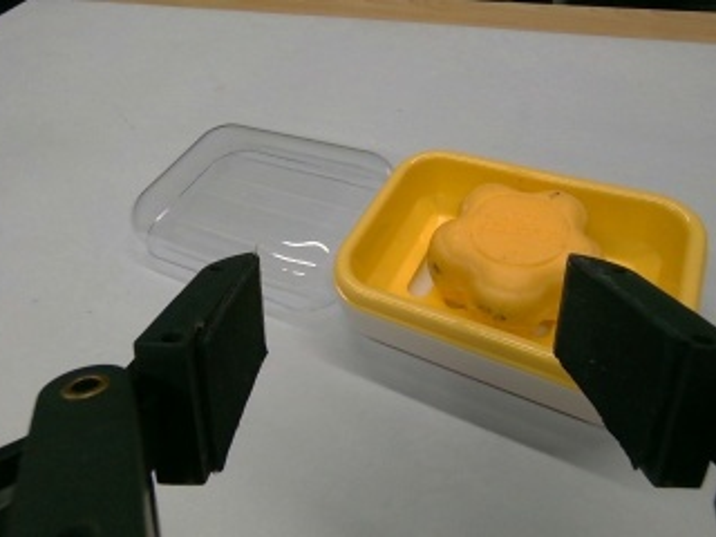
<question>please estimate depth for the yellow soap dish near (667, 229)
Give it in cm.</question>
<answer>approx. 18.8 centimeters</answer>
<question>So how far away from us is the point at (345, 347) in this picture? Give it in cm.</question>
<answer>approx. 21.2 centimeters</answer>
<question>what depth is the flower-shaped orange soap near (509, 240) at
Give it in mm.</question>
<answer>approx. 176 millimeters</answer>
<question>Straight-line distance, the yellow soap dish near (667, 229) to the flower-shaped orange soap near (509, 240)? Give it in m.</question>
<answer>approx. 0.069 meters</answer>
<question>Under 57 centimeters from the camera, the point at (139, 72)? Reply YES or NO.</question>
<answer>YES</answer>
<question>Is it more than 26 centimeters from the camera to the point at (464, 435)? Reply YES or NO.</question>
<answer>NO</answer>
